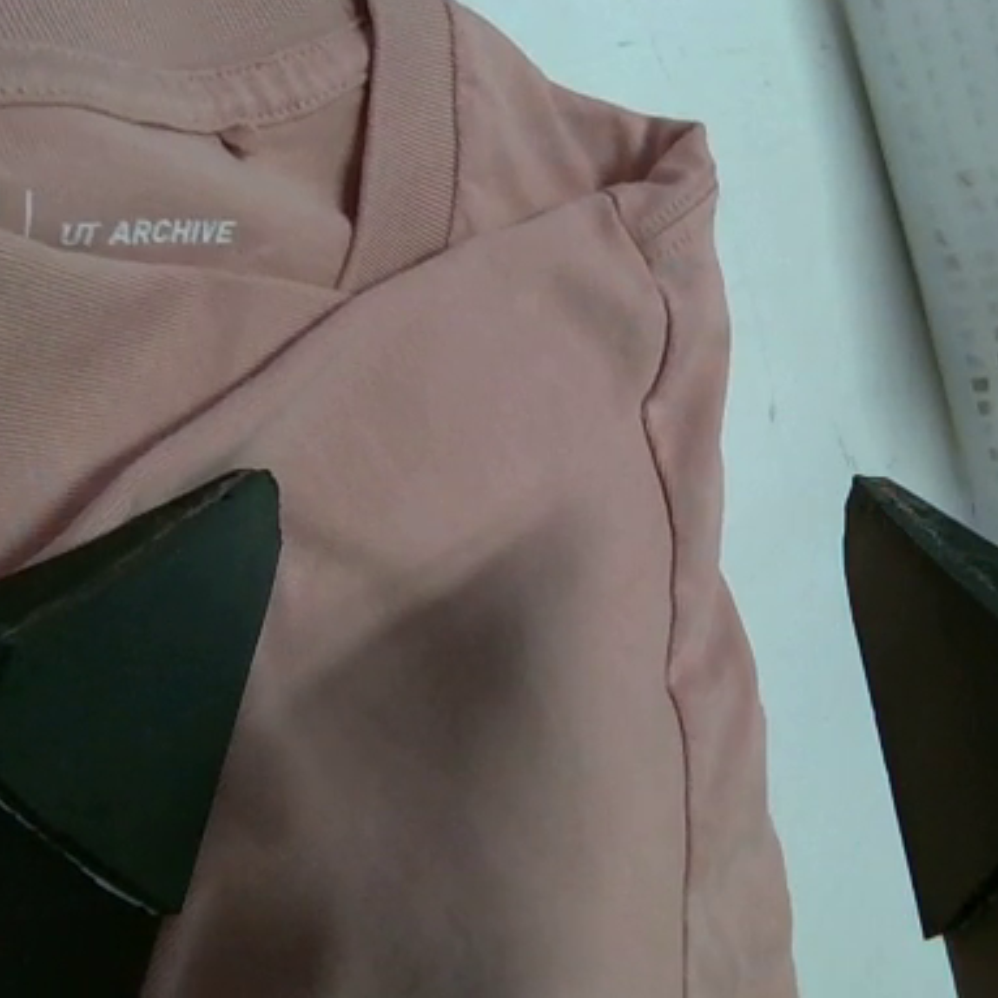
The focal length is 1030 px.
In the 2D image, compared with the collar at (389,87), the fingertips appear lower.
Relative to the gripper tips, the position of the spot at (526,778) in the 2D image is lower.
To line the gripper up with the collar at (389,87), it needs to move 30 millimeters left.
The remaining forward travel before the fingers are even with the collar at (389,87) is 69 millimeters.
